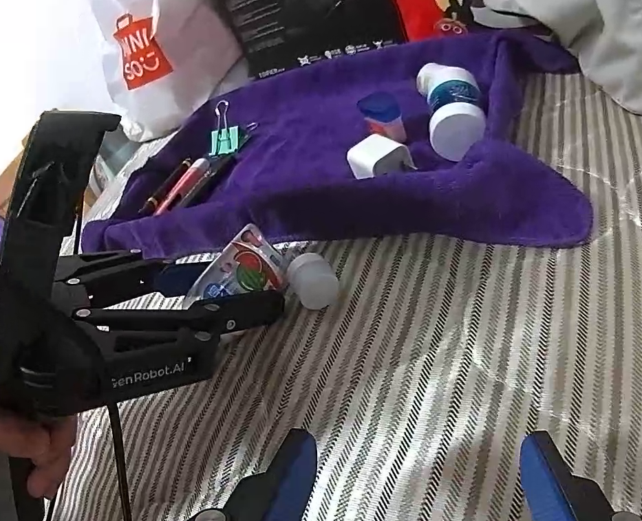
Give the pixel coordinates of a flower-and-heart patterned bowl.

I can't answer that: there isn't a flower-and-heart patterned bowl in the photo.

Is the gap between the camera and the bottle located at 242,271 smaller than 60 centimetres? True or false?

True

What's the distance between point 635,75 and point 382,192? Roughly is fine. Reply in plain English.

It comes to 19 centimetres.

